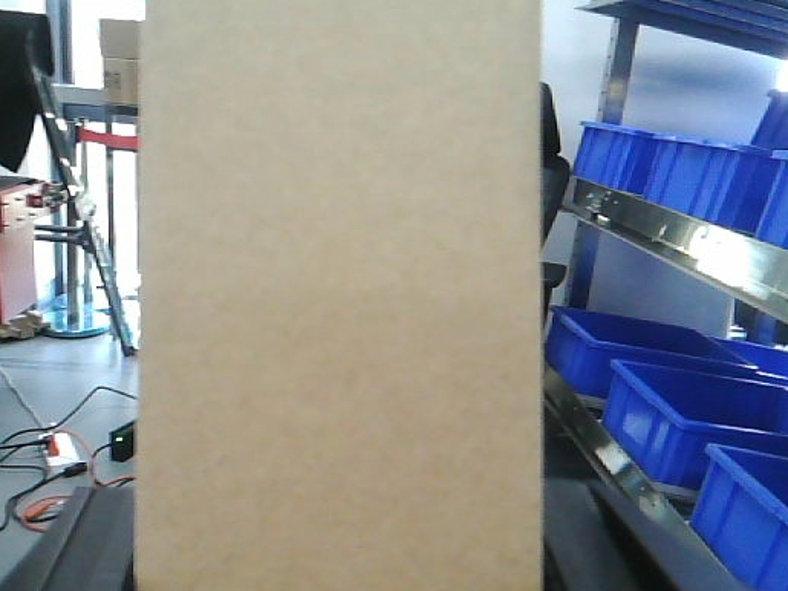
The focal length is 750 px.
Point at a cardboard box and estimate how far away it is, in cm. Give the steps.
Location: (341, 320)
Endpoints: (140, 352), (540, 352)
Size in pixels = 540 − 140 = 400 px
Physical size ≈ 4.4 cm
Depth = focal length × physical size / size in pixels = 750 × 4.4 / 400 = 8.3 cm
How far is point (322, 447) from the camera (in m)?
0.08
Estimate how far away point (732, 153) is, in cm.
140.1
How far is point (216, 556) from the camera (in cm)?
8.1
